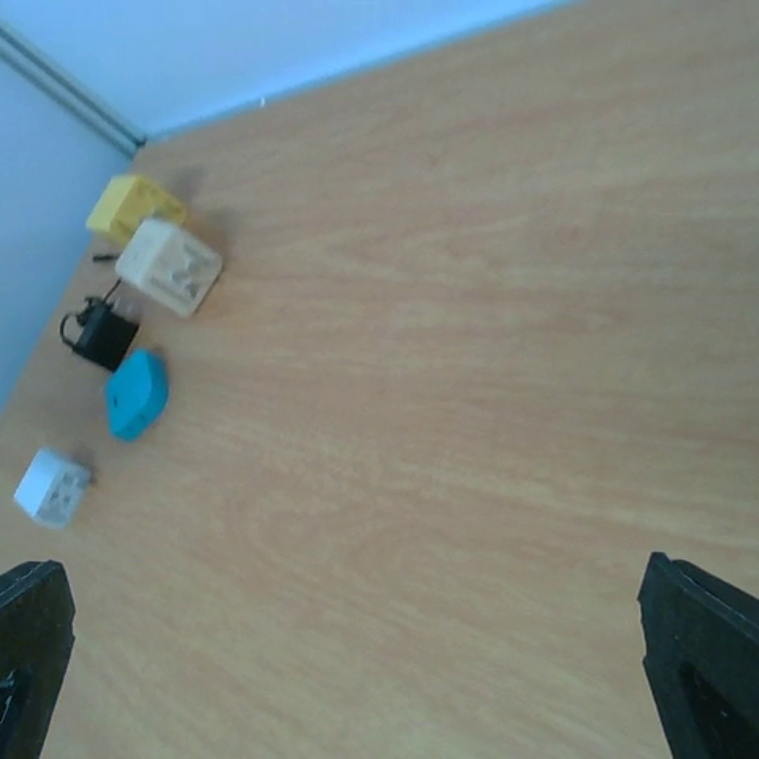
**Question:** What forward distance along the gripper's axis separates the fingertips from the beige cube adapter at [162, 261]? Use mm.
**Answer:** about 390 millimetres

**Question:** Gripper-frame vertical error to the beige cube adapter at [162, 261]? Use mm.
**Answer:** 56 millimetres down

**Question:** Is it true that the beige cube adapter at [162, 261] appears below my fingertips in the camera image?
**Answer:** no

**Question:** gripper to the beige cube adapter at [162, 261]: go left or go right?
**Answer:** left

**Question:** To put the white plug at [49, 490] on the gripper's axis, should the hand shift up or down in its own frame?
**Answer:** down

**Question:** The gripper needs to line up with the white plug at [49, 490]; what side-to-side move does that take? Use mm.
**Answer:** 235 millimetres left

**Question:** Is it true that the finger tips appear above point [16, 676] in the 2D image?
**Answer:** yes

